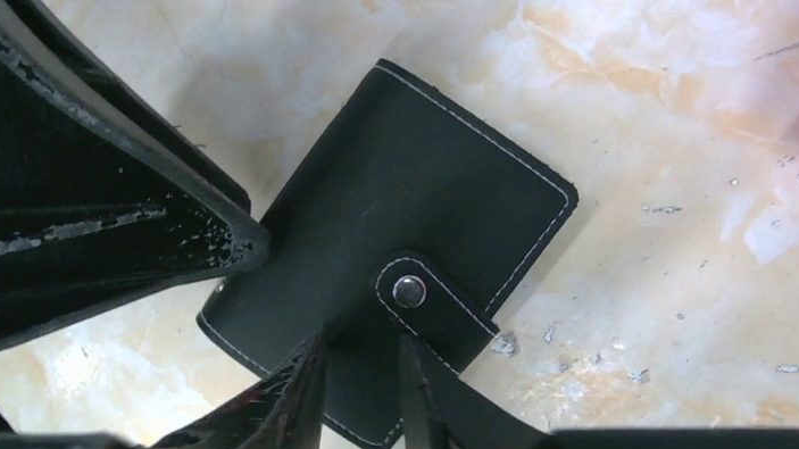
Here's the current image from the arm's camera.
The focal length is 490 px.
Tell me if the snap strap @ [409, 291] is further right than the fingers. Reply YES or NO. YES
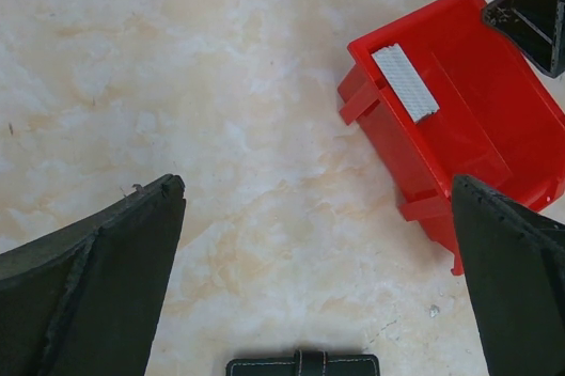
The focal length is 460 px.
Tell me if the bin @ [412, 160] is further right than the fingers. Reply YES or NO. YES
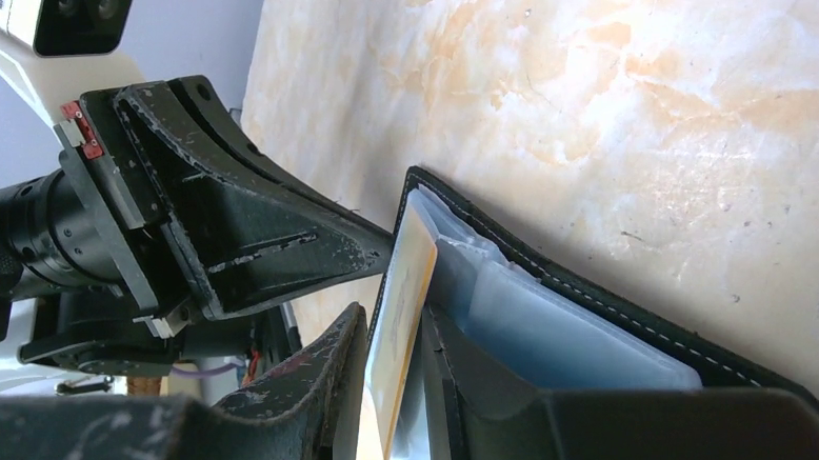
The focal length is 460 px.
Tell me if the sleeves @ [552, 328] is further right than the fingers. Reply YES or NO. YES
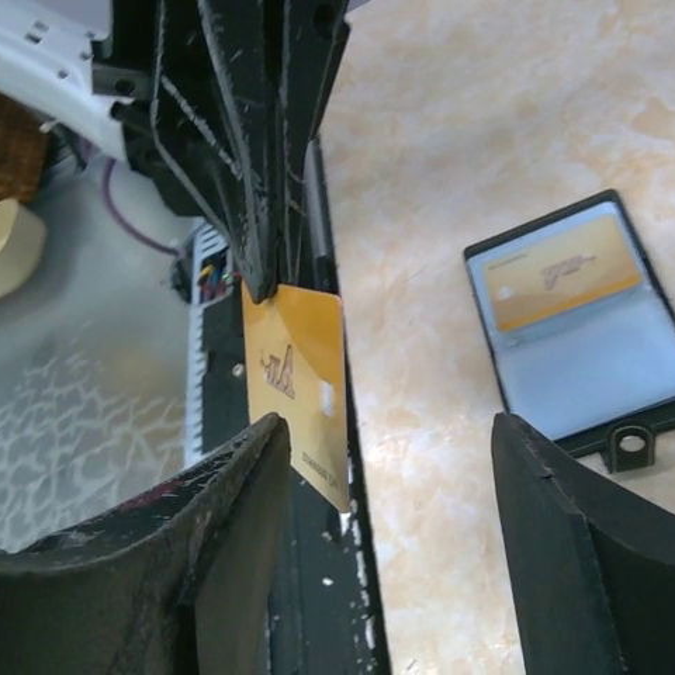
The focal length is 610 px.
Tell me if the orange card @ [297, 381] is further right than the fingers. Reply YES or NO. NO
